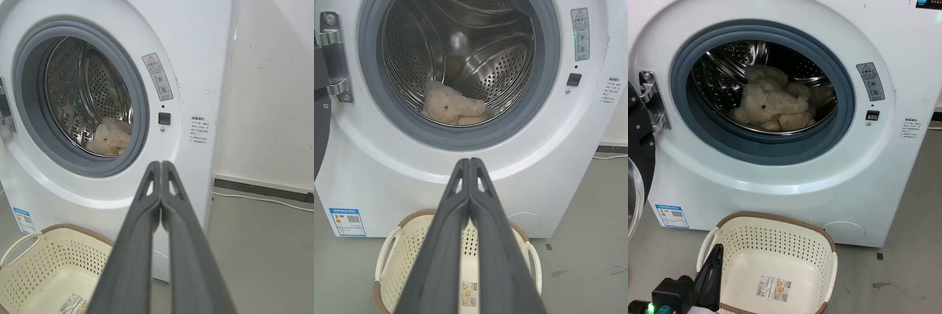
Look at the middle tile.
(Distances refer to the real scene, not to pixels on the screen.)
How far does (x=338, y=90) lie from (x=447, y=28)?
0.43 m

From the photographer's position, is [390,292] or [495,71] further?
[495,71]

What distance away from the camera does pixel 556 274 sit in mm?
567

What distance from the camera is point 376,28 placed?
0.32m

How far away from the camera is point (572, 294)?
1.718 ft

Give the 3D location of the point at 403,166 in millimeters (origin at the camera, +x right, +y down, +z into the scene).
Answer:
(-145, 23, 461)

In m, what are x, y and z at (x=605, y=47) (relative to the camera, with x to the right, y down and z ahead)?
(0.223, -0.181, 0.334)

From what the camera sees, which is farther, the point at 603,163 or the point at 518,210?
the point at 603,163

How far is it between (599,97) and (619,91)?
0.04 metres

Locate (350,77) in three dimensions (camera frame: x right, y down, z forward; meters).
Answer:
(-0.204, -0.133, 0.357)

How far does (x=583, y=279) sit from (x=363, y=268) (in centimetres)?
57.2

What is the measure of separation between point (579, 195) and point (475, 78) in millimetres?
596

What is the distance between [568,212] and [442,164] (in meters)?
0.53

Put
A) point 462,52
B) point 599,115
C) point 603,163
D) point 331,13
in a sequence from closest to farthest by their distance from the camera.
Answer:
point 331,13 → point 599,115 → point 462,52 → point 603,163

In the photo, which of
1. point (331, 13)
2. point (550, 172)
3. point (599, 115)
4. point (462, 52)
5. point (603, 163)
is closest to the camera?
point (331, 13)

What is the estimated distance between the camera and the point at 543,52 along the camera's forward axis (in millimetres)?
352

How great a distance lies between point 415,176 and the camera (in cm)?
46.7

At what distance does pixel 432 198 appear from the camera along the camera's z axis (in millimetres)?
503

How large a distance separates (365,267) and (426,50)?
2.079 feet

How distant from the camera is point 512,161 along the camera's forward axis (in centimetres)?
47.2

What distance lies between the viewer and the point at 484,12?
1.984ft

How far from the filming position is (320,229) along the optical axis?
2.016ft
